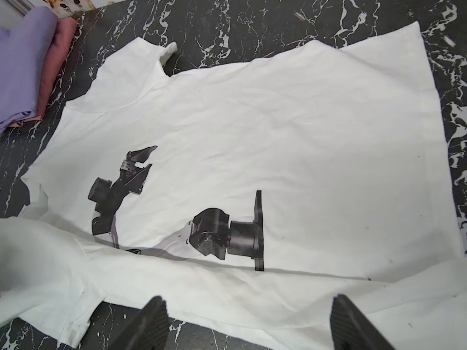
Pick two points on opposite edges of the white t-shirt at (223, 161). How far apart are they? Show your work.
True size ≈ 65.5 cm
Edges: (26, 173), (446, 149)
Size in the image = √((446 − 26)² + (173 − 149)²) = 421 px
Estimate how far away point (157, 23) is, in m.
0.501
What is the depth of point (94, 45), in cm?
54.4
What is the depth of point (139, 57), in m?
0.477
